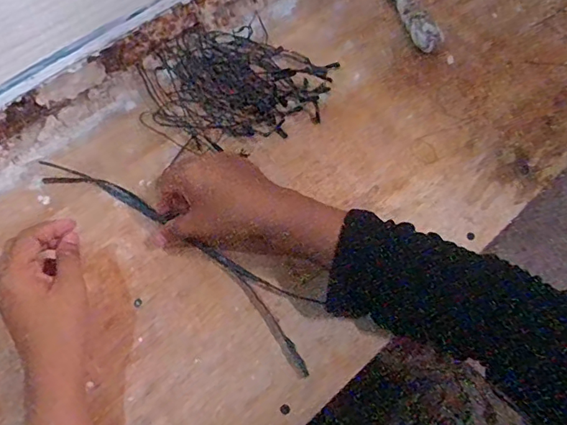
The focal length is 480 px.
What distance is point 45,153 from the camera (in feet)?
1.63

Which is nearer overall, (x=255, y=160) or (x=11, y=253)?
(x=11, y=253)

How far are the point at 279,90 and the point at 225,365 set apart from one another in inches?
11.42

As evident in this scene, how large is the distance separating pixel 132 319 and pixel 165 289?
0.04 meters

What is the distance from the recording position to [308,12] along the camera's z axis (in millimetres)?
586

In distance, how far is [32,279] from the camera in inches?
14.48

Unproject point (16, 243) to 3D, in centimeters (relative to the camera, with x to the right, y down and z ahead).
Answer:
(-20.6, 2.4, 37.2)

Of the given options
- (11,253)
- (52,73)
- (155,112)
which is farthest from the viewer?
(155,112)

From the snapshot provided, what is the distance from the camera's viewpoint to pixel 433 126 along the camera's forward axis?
1.676 feet

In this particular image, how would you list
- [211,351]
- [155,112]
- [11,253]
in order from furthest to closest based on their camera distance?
[155,112] > [211,351] > [11,253]

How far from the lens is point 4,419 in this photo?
0.39 metres

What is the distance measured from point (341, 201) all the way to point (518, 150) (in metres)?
0.19

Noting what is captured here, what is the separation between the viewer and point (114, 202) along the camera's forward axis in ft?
1.54

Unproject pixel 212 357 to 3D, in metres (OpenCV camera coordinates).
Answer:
(-0.060, 0.123, 0.408)

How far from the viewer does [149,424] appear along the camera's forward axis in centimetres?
38.1

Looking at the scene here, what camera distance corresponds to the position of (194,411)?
1.272ft

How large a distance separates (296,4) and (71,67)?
0.902ft

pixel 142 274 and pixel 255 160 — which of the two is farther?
pixel 255 160

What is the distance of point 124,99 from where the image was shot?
525 mm

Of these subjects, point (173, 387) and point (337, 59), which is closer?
point (173, 387)

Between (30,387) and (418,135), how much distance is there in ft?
1.37

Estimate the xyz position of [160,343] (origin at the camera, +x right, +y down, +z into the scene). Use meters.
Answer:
(-0.105, 0.113, 0.414)

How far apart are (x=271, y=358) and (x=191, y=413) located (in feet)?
0.25
